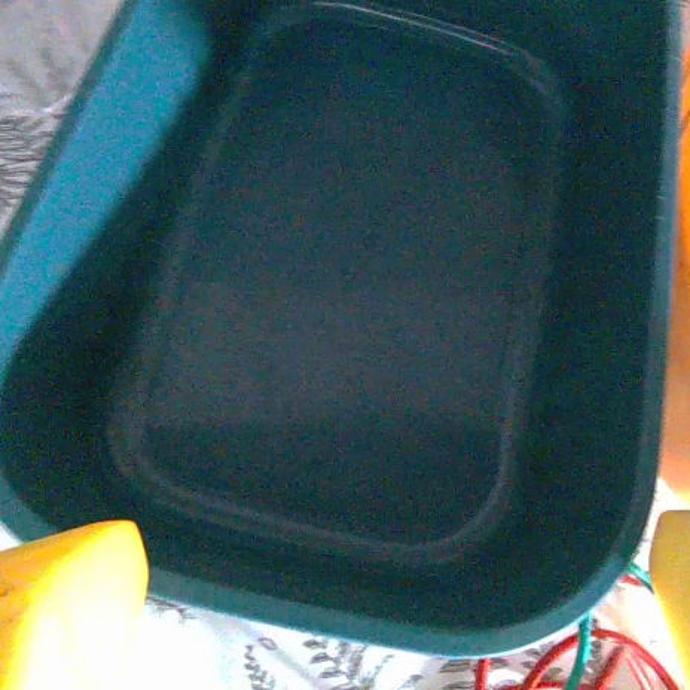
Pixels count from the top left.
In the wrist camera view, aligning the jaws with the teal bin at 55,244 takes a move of 8.7cm to the left and 2.8cm up.
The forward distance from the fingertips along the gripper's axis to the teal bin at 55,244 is 7.4cm.
